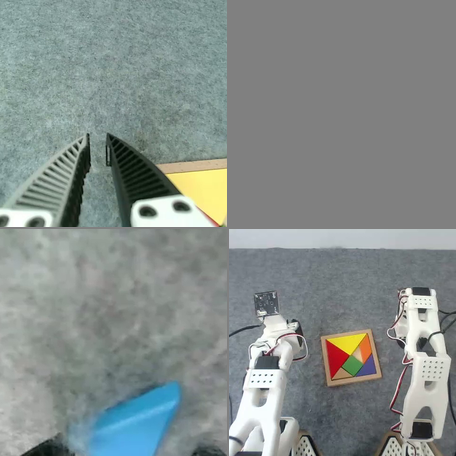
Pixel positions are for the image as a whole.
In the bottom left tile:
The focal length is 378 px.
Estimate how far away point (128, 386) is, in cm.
9.8
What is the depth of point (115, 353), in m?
0.092
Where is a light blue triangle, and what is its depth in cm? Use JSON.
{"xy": [133, 431], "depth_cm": 10.3}
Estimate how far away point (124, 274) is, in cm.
7.9
